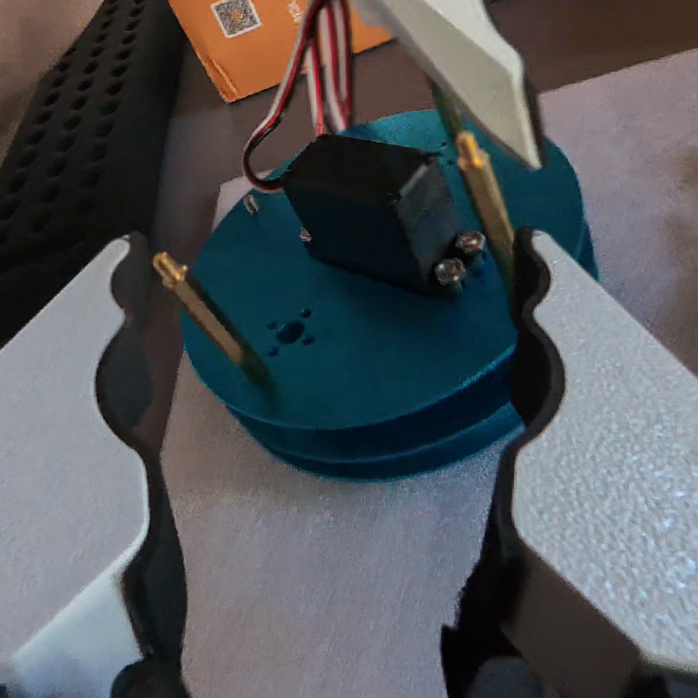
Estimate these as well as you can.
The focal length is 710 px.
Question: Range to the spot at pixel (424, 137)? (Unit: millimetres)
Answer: ~224 millimetres

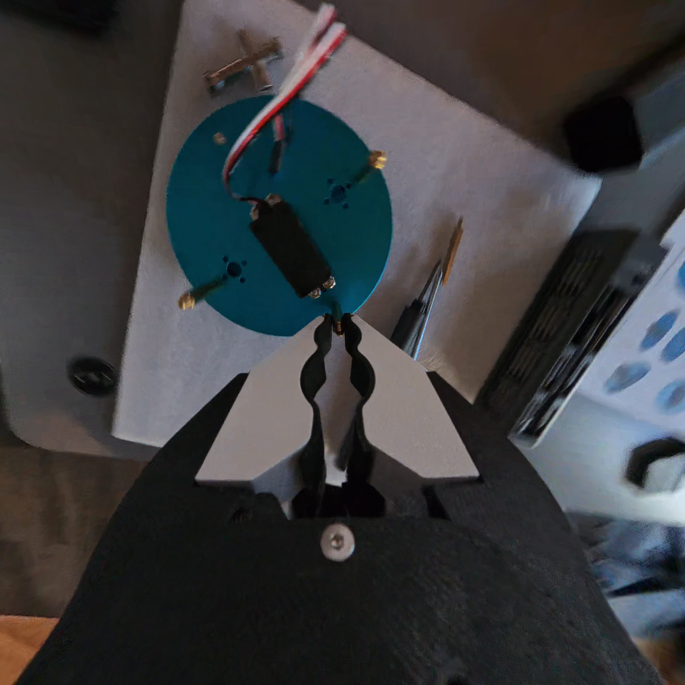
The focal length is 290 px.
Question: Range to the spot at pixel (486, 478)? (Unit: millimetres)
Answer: ~64 millimetres

